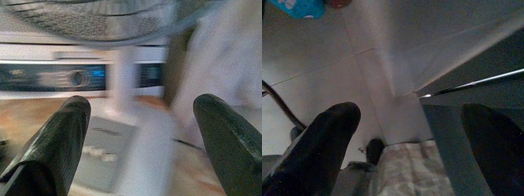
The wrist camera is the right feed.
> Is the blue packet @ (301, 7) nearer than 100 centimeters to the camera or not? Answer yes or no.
Yes.
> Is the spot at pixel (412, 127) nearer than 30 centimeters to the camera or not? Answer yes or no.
No.
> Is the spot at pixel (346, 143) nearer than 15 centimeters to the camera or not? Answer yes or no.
Yes.
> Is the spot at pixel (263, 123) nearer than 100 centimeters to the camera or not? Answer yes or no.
Yes.
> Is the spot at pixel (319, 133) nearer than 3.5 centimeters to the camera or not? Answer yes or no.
No.
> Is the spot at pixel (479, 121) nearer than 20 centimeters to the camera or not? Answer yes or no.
Yes.
